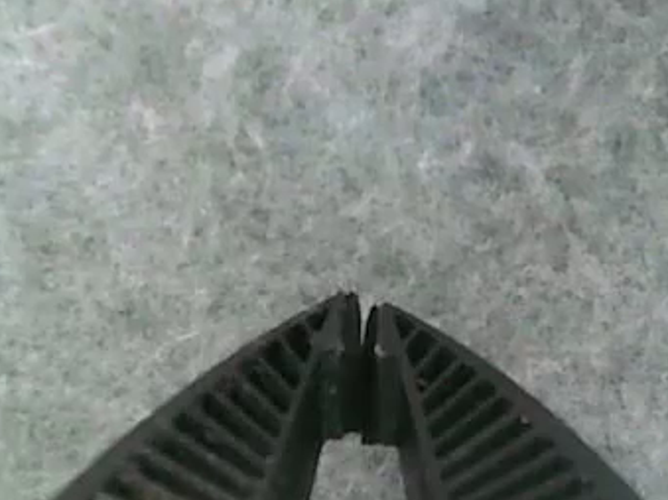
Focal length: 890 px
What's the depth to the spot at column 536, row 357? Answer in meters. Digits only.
0.138
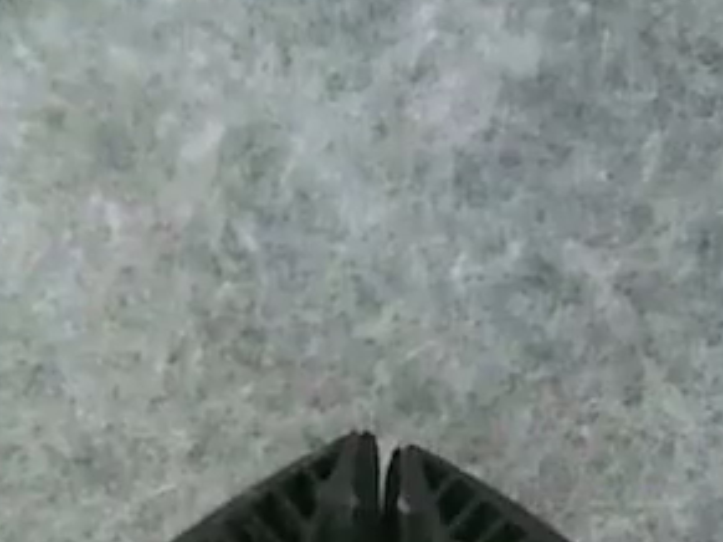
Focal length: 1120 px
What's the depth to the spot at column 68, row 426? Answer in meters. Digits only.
0.129
